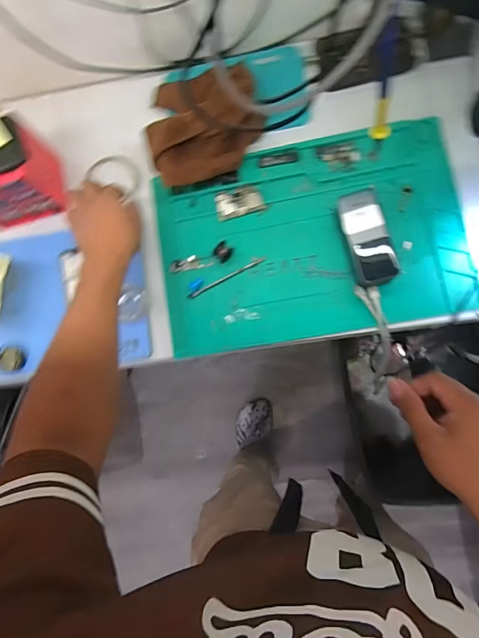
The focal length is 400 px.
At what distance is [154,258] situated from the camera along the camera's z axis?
2.039ft

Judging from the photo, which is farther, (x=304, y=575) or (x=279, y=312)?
(x=279, y=312)

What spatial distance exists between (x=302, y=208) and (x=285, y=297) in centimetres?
13.7

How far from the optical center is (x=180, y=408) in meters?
1.38

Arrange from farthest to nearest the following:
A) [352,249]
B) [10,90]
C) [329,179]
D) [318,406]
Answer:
[318,406] → [10,90] → [329,179] → [352,249]

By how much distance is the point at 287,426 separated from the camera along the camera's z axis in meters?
1.34

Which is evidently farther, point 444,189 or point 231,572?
point 444,189

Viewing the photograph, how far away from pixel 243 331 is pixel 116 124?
405 mm

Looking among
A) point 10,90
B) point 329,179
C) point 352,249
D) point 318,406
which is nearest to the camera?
point 352,249

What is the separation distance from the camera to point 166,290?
0.61 meters

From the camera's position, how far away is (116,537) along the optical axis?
1301 millimetres

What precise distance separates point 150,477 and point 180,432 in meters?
0.18

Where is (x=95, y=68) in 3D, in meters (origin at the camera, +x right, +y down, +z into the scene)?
(-0.221, -0.384, 0.608)

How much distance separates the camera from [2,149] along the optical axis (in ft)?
1.73

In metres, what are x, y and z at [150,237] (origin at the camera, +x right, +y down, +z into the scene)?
(-0.140, -0.128, 0.623)

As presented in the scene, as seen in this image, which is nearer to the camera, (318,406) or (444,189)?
(444,189)

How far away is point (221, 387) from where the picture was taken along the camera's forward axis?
1.38 meters

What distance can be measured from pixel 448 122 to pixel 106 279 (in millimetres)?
559

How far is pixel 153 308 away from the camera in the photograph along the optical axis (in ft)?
2.02

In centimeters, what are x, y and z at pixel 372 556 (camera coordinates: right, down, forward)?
(11.9, 21.1, 35.3)

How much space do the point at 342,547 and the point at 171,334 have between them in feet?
1.19

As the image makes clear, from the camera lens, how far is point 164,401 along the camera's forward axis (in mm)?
1365

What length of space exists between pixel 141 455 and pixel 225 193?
3.405 feet
